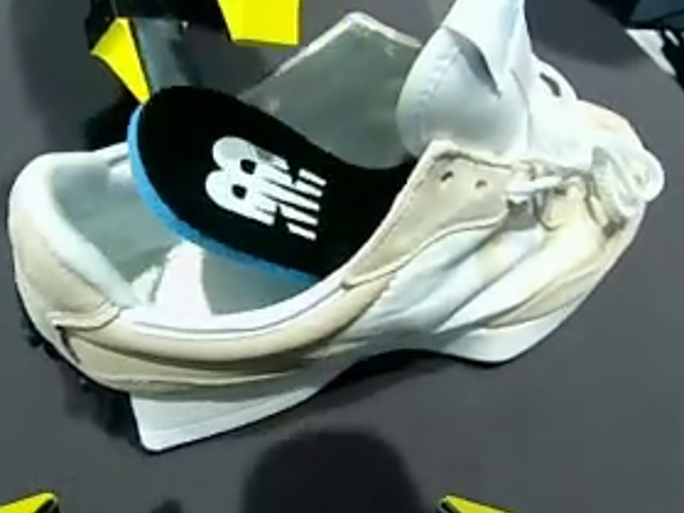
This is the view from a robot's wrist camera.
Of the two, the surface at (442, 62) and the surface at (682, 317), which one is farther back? surface at (682, 317)
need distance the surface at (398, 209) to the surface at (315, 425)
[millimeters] 110
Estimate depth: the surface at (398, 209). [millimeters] 132
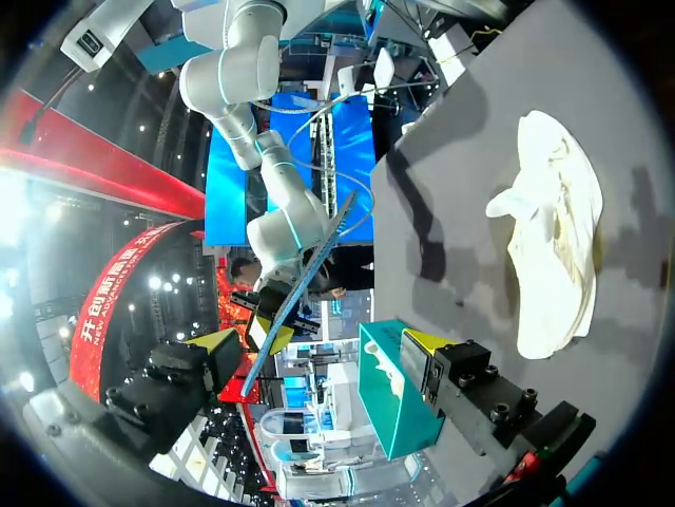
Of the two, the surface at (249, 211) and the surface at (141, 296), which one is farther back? surface at (141, 296)
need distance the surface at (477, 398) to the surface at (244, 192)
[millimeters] 2699
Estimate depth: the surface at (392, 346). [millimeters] 527
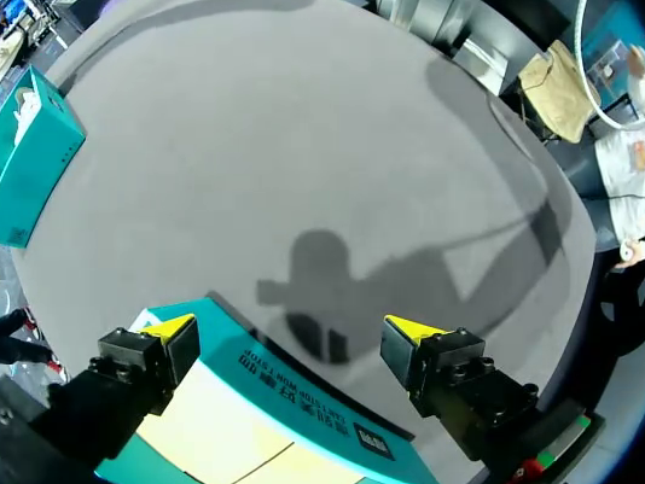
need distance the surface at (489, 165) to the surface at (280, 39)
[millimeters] 433
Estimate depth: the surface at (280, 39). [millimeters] 356
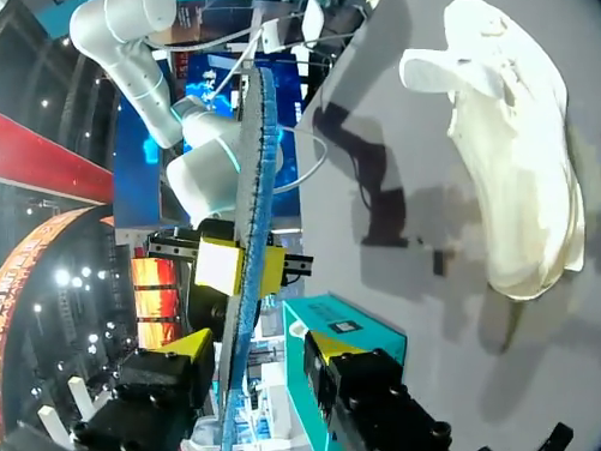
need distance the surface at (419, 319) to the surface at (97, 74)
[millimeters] 6687
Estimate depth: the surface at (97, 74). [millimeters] 3557
